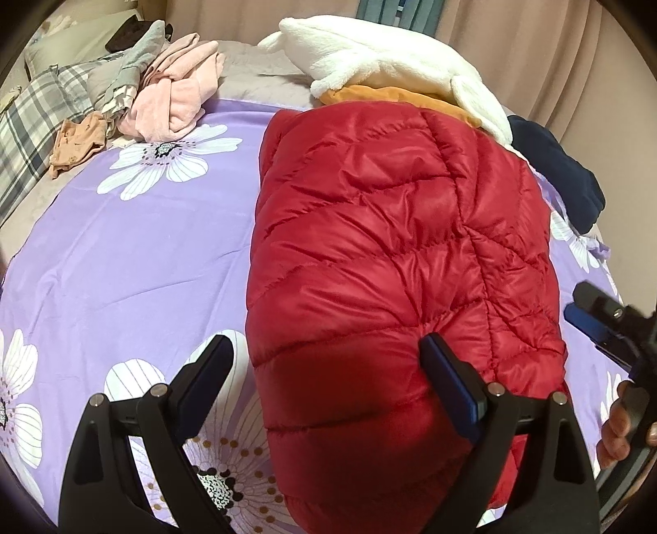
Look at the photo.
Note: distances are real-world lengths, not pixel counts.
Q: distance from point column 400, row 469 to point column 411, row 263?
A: 87 millimeters
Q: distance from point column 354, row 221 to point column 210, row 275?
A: 156 millimeters
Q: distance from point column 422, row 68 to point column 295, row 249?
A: 445 millimeters
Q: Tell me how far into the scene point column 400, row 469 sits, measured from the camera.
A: 71 millimeters
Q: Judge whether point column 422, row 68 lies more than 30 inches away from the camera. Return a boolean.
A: false
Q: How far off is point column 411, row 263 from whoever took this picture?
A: 108 millimeters
